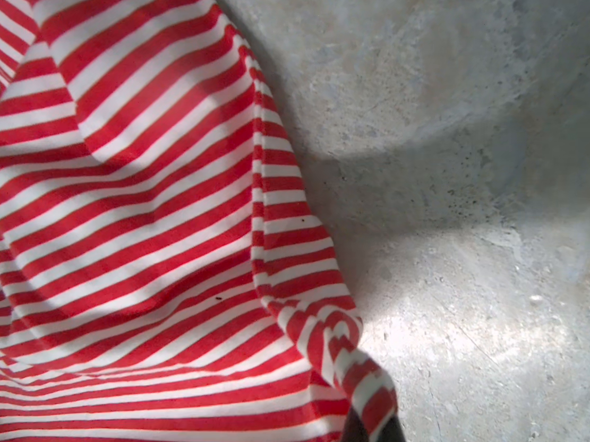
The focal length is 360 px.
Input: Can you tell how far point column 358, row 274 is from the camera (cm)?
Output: 14 centimetres
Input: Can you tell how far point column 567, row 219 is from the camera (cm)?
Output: 10 centimetres
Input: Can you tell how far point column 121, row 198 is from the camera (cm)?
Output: 16 centimetres
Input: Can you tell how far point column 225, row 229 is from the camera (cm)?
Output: 15 centimetres
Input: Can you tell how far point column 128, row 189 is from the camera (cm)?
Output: 16 centimetres
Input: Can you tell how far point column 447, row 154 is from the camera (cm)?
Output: 11 centimetres
